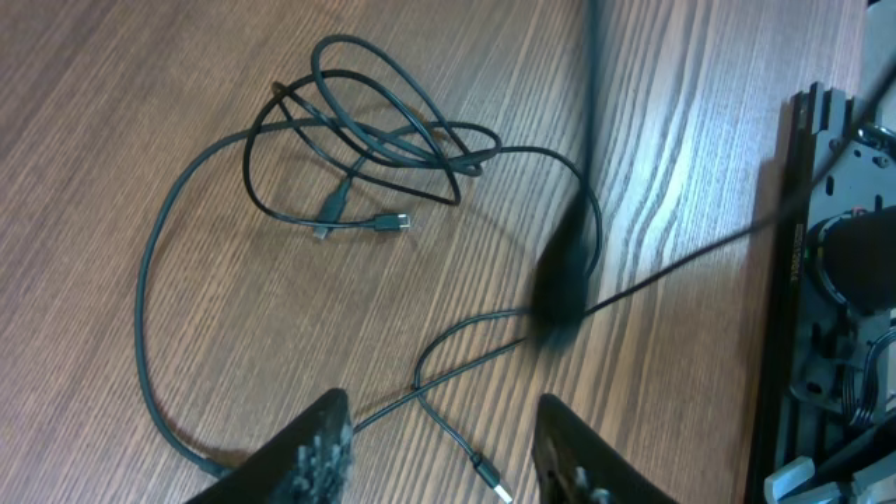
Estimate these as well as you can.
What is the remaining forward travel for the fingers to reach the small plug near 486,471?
4.4 inches

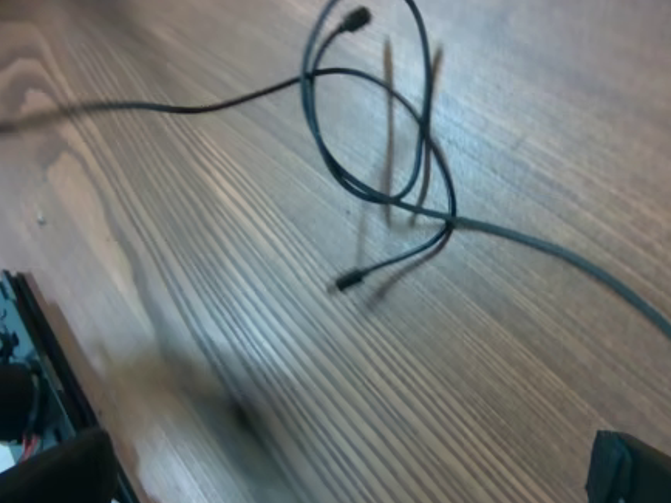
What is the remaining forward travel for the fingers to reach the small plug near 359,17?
13.4 inches

